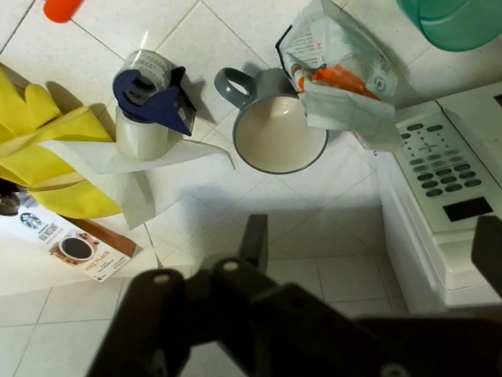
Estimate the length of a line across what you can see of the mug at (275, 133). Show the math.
True size ≈ 13.2 cm
Edge pixels: (227, 67), (302, 169)
Size in pixels = √((302 - 227)² + (169 - 67)²) = 127 px
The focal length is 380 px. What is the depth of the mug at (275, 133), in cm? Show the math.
Depth = focal length × true size / size in pixels = 380 × 13.2 / 127 = 39.5 cm
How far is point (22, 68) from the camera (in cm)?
41.5
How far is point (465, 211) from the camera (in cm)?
34.5
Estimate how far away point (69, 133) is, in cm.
43.1
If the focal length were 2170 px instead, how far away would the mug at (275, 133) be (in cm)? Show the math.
Depth = focal length × true size / size in pixels = 2170 × 13.2 / 127 = 225.5 cm
